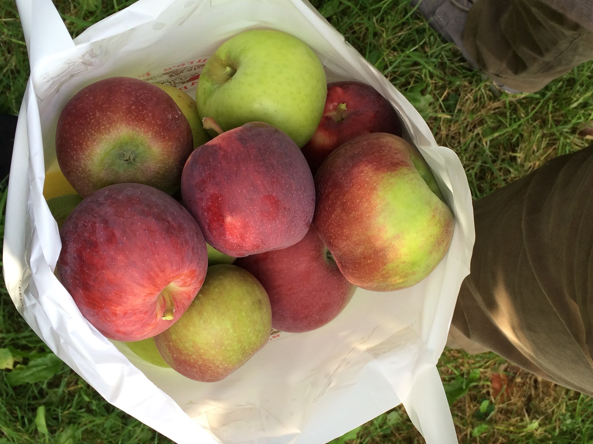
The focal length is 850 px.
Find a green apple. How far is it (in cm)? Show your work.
Pixel: (264, 84)
Edge pixels: (200, 75), (324, 93)
Size in the image = √((324 − 200)² + (93 − 75)²) = 125 px
True size ≈ 7.2 cm
Depth = focal length × true size ÷ size in the image = 850 × 7.2 ÷ 125 = 49.0 cm
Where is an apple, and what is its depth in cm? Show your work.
Pixel: (132, 260)
Edge pixels: (118, 186), (146, 338)
Size in the image = √((146 − 118)² + (338 − 186)²) = 155 px
True size ≈ 7.8 cm
Depth = focal length × true size ÷ size in the image = 850 × 7.8 ÷ 155 = 42.8 cm
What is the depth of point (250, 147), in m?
0.444
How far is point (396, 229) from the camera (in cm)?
46.8
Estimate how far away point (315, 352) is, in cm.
54.7
